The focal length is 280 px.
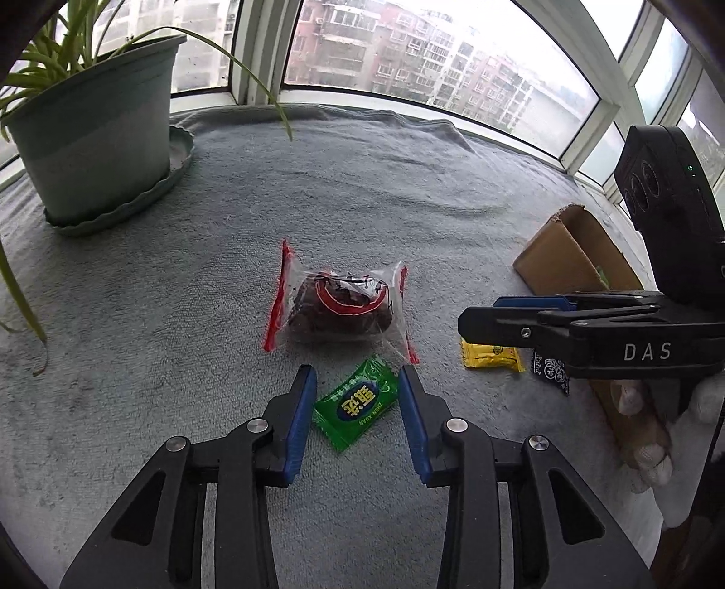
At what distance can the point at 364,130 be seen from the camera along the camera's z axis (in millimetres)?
294

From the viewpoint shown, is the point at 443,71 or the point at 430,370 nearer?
the point at 430,370

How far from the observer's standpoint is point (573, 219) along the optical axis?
25.7 cm

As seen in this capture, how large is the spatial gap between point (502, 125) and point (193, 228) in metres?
0.63

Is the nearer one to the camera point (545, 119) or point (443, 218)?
point (443, 218)

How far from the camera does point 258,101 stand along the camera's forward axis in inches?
9.61

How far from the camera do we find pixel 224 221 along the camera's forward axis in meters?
0.16

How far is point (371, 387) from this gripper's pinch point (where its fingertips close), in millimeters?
10

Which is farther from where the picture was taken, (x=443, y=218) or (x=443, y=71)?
(x=443, y=71)

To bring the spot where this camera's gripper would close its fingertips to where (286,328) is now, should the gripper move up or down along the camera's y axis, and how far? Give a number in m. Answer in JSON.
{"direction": "up", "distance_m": 0.021}

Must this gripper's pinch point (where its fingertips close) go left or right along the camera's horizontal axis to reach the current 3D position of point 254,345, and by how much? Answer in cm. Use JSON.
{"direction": "left", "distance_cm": 4.9}

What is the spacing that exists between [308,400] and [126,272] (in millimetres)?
132

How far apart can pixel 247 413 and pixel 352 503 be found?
0.201 feet

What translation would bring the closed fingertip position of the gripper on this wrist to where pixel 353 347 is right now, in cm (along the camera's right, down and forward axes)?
(-0.2, -1.1, 1.0)

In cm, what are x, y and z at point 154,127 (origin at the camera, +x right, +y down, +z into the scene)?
(-13.6, -11.7, 12.2)

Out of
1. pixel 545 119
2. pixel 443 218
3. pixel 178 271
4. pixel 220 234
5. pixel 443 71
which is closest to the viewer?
pixel 178 271

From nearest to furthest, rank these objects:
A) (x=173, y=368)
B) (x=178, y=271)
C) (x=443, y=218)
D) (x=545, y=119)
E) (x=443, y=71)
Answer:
(x=173, y=368) < (x=178, y=271) < (x=443, y=218) < (x=443, y=71) < (x=545, y=119)

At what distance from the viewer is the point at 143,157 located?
12.8 centimetres

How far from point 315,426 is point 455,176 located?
29.9 centimetres

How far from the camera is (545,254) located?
0.19 metres

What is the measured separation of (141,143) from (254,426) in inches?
7.22

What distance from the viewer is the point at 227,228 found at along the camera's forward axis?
159mm

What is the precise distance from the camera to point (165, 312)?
12.0cm

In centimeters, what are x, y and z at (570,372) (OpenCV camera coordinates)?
(7.4, 2.5, 7.4)

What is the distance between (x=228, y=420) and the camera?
0.10 meters

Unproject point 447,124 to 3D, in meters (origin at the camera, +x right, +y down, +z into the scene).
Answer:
(0.143, -0.279, 0.360)

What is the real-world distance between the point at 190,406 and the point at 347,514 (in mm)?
84
